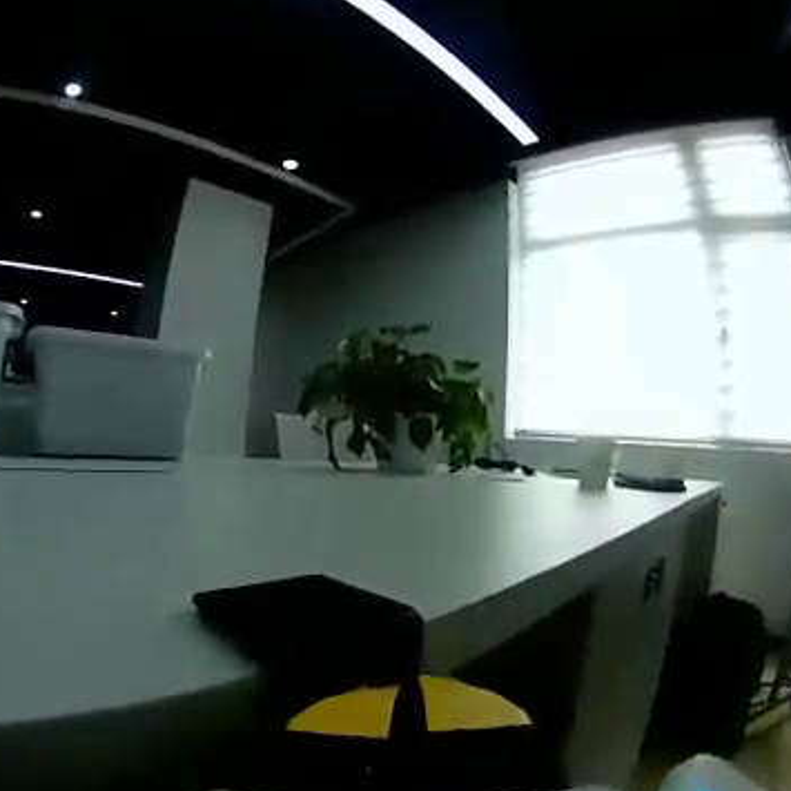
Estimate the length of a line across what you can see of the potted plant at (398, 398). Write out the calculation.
True size: about 41.2 cm
Opposite edges: (301, 398), (489, 398)
Size in pixels = 489 - 301 = 188 px
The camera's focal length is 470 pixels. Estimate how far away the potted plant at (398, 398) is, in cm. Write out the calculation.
Distance from the camera = focal length * true size / size in pixels = 470 * 41.2 / 188 = 103.0 cm
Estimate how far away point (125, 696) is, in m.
0.074
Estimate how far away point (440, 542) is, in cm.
27.1
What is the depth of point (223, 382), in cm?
327.9
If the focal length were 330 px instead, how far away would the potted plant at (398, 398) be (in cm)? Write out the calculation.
Distance from the camera = focal length * true size / size in pixels = 330 * 41.2 / 188 = 72.3 cm
